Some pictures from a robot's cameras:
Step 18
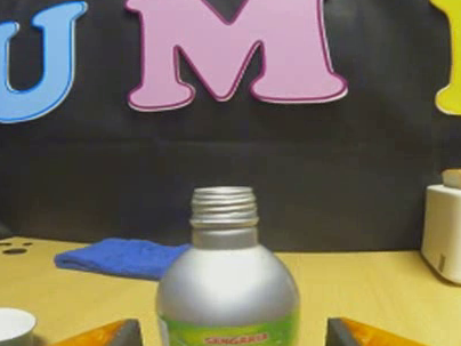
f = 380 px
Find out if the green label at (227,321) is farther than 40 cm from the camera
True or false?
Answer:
false
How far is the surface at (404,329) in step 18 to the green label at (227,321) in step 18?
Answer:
26.9 cm
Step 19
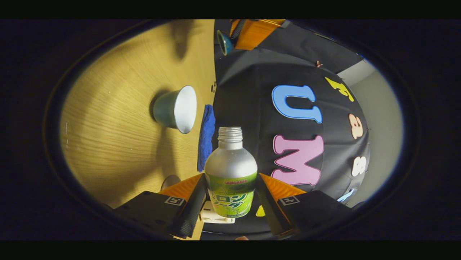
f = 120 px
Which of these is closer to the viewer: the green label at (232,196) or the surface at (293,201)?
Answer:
the surface at (293,201)
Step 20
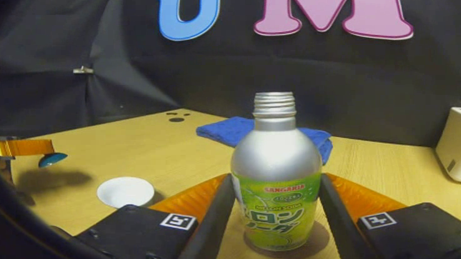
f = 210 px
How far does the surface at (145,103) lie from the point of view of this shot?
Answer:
86.6 cm
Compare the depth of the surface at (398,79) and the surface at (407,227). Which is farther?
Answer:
the surface at (398,79)
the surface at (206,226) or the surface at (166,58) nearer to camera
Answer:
the surface at (206,226)
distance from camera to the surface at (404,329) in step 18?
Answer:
32.4 cm
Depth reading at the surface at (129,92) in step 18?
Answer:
74.3 cm
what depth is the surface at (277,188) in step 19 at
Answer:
10.1 cm
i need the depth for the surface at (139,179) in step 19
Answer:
10.2 cm
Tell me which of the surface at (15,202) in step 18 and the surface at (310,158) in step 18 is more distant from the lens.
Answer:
the surface at (15,202) in step 18
